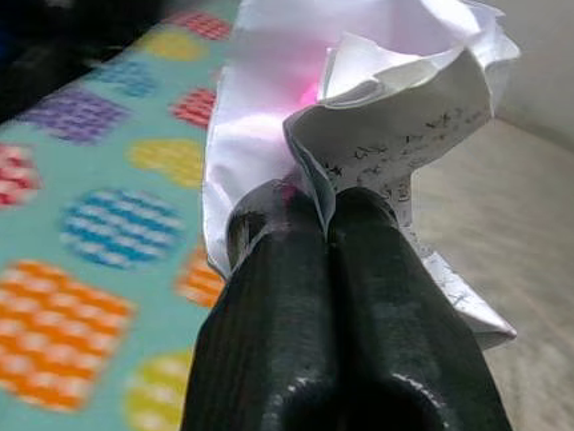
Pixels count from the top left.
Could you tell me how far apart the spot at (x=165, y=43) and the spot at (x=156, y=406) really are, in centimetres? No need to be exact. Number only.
72
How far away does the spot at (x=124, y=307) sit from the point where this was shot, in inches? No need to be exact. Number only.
20
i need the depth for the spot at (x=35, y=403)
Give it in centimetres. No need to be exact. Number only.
41
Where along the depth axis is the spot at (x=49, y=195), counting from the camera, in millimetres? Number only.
589
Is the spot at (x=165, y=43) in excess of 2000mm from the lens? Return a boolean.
false
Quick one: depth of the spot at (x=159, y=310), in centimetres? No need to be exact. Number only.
52
